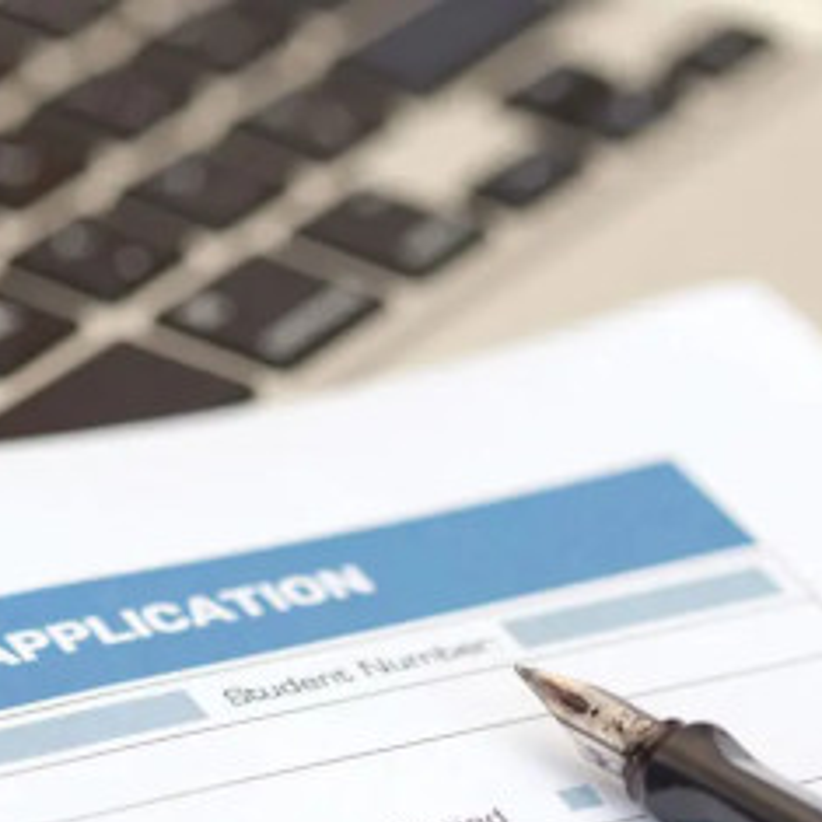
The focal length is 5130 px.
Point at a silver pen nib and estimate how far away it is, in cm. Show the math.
Pixel: (596, 718)
Opposite edges: (515, 666), (641, 750)
Span in the image = √((641 - 515)² + (750 - 666)²) = 151 px
Physical span ≈ 1.6 cm
Depth = focal length × physical span / span in the image = 5130 × 1.6 / 151 = 54.4 cm
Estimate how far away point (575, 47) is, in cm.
69.0
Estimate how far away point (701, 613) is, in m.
0.556
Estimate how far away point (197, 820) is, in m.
0.521
